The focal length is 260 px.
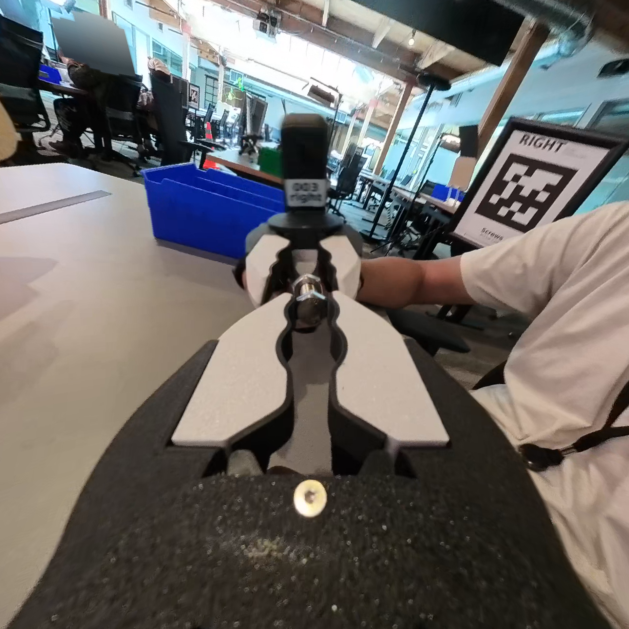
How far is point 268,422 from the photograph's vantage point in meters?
0.067

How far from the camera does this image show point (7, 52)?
5.849ft

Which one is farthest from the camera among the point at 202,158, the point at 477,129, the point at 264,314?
the point at 202,158

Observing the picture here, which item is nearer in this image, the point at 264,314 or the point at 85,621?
the point at 85,621

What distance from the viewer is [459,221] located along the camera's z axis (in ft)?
2.567

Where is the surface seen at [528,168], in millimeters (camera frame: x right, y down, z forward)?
(522, -356, 645)

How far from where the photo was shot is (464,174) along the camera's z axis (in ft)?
7.342

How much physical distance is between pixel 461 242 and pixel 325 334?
647 millimetres

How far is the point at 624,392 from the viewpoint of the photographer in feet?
0.970

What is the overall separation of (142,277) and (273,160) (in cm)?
154.7

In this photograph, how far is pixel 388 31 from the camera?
4734 mm

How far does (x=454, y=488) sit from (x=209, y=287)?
0.378m

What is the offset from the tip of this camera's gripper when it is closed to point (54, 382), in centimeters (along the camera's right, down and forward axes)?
(-20.1, 6.2, 6.2)

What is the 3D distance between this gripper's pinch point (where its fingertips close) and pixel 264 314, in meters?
0.041

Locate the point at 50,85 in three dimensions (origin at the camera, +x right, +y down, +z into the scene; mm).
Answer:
(-2228, -1938, 2228)

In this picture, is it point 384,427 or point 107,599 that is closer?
point 107,599

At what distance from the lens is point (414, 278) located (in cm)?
46.3

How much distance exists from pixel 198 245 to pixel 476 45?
4.629m

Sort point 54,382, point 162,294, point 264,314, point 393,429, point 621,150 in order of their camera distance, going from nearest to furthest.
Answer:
point 393,429 < point 264,314 < point 54,382 < point 162,294 < point 621,150

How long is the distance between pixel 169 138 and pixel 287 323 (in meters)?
2.377

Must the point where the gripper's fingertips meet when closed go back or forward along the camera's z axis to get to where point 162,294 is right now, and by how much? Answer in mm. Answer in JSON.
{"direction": "forward", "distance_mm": 189}

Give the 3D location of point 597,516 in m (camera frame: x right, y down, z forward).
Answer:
(0.293, 0.209, 0.273)

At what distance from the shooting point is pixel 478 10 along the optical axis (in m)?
2.960

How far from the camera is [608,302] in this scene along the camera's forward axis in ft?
1.055

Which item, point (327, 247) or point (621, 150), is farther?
point (621, 150)

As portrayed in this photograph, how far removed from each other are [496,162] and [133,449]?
922mm

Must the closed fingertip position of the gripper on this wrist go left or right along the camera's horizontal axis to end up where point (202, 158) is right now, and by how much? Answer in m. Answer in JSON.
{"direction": "left", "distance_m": 0.915}
